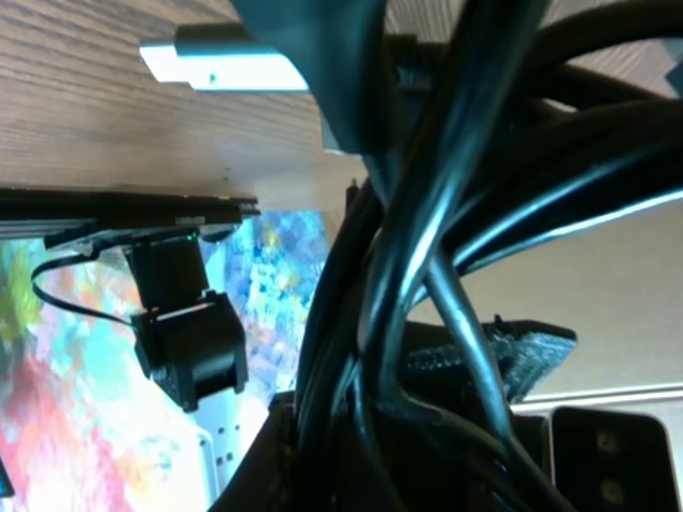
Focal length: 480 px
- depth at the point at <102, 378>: 48.1 inches.
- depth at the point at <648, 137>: 2.6 inches.
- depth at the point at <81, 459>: 49.7 inches.
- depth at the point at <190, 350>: 15.0 inches.
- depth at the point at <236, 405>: 16.5 inches.
